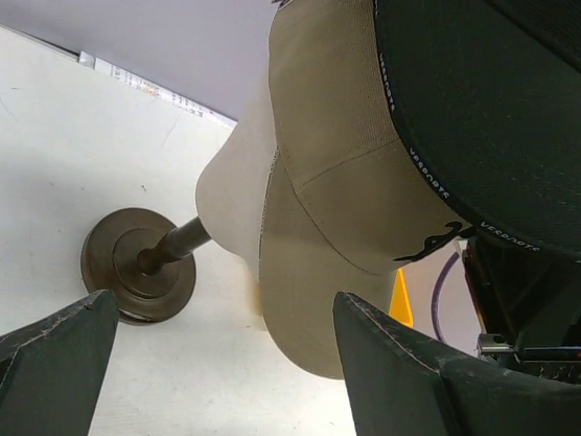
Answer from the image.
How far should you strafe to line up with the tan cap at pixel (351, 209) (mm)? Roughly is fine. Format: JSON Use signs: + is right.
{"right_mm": 65}

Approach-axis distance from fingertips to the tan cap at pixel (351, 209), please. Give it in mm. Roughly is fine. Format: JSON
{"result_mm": 76}

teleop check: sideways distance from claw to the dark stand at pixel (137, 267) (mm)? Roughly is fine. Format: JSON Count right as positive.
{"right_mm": -121}

